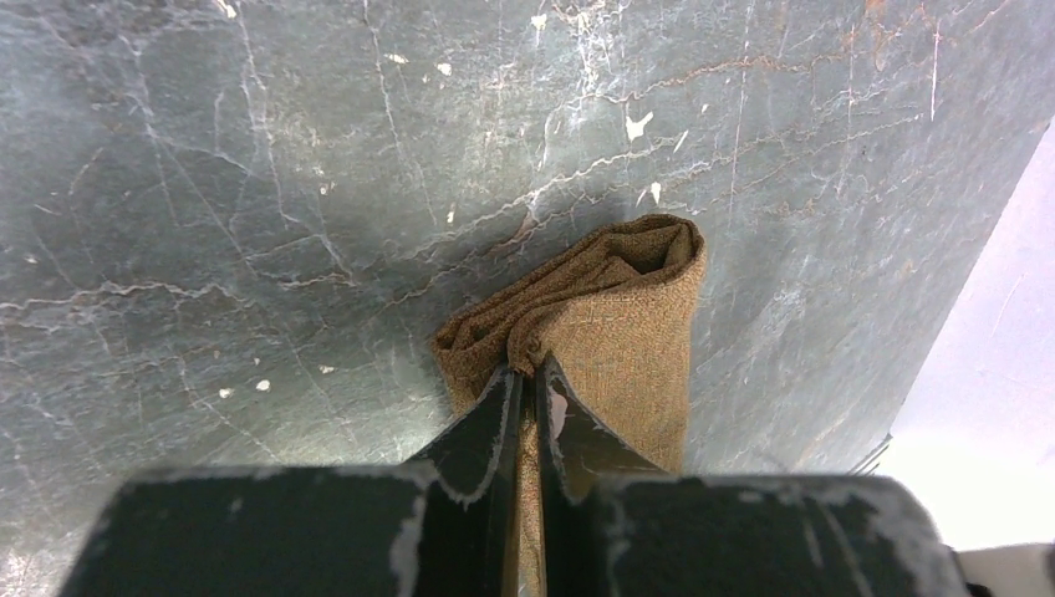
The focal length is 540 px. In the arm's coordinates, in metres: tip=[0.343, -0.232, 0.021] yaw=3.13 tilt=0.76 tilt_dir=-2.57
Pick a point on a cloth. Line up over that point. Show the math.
Cloth: pixel (599, 310)
Spot straight below the gripper: (502, 348)
Error right in the image ≈ 0.016 m
Error up in the image ≈ 0.016 m
Image right, in the arm's axes = (cos(yaw), sin(yaw)) = (cos(3.13), sin(3.13)) = (-1.000, 0.012)
Image up, in the arm's axes = (-sin(yaw), cos(yaw)) = (-0.012, -1.000)
Move = error right × image right + error up × image up = 0.016 × (-1.000, 0.012) + 0.016 × (-0.012, -1.000) = (-0.016, -0.016) m
Goal = tip + move = (0.343, -0.232) + (-0.016, -0.016) = (0.327, -0.248) m
Distance to move = √((-0.016)² + (-0.016)²) = 0.023 m
Lined up before the move (within 0.02 m)? 0.023 ≥ 0.02, so no
